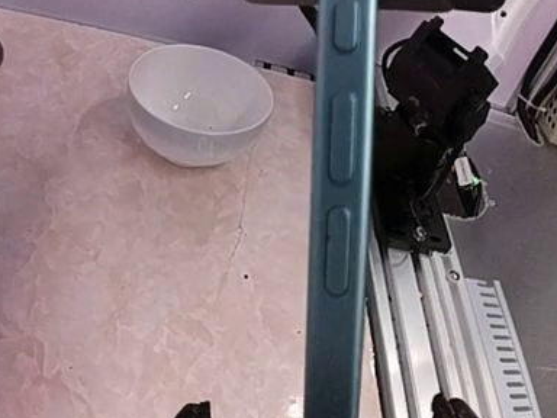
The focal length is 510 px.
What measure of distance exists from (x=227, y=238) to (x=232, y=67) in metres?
0.152

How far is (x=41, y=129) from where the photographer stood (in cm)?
39.1

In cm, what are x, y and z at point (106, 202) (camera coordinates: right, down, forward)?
(-12.7, -0.4, 36.5)

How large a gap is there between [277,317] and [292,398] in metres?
0.059

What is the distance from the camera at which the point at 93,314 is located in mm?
302

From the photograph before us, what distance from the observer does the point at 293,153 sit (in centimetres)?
47.0

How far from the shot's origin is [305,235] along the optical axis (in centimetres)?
40.3

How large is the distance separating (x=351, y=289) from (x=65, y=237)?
0.312 m

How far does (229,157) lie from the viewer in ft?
1.293

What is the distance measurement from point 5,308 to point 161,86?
0.707 ft

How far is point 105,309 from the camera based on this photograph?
306mm

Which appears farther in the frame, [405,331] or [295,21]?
[295,21]

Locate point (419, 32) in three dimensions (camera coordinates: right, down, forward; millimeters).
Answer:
(117, -146, 397)

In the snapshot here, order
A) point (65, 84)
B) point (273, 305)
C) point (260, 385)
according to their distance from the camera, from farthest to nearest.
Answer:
point (65, 84)
point (273, 305)
point (260, 385)

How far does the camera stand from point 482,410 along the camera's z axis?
330 millimetres

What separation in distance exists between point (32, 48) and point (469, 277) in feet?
1.539

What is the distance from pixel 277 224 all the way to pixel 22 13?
376 mm

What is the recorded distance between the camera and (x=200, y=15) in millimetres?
593

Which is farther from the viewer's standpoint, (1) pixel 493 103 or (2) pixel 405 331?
(1) pixel 493 103

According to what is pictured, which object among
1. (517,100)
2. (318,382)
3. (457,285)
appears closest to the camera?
(318,382)

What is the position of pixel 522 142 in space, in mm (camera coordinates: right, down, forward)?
(329, -86, 632)

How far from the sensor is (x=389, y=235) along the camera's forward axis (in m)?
0.421

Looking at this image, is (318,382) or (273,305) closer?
(318,382)
